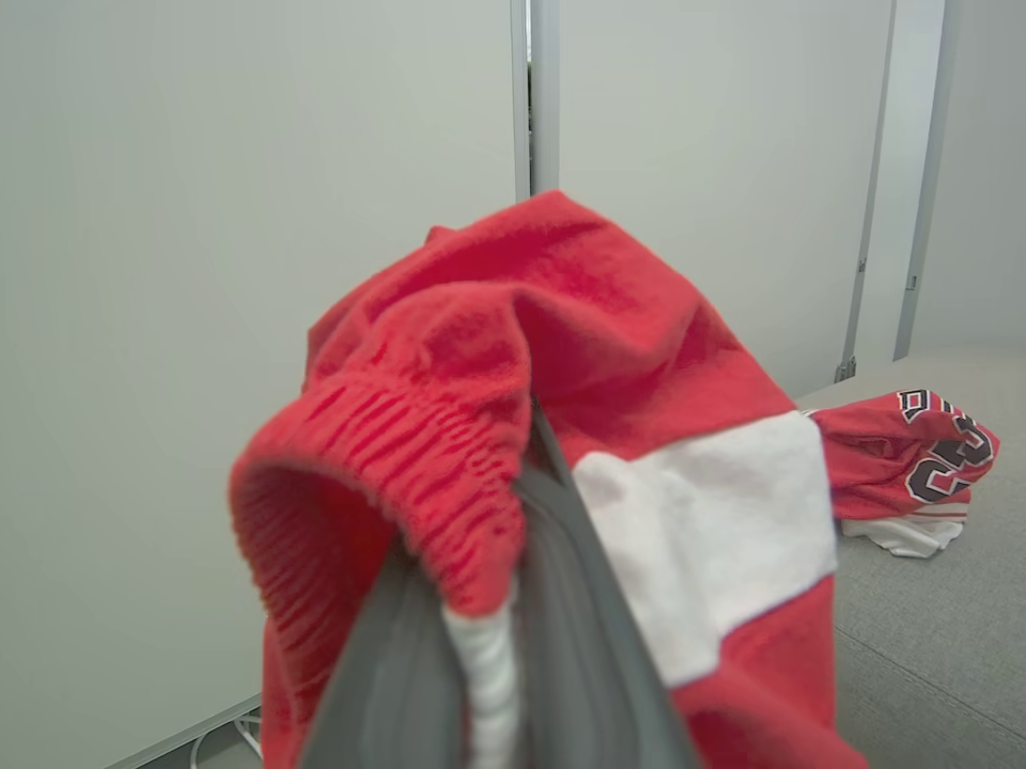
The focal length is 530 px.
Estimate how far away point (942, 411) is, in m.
0.42
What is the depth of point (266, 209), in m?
0.55
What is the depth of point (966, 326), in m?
1.21
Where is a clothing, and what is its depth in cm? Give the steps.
Pixel: (908, 446)
Opposite edges: (895, 392), (933, 554)
Span in pixels = √((933 − 895)² + (554 − 392)²) = 166 px
True span ≈ 14.1 cm
Distance = focal length × true span ÷ span in pixels = 530 × 14.1 ÷ 166 = 45.0 cm
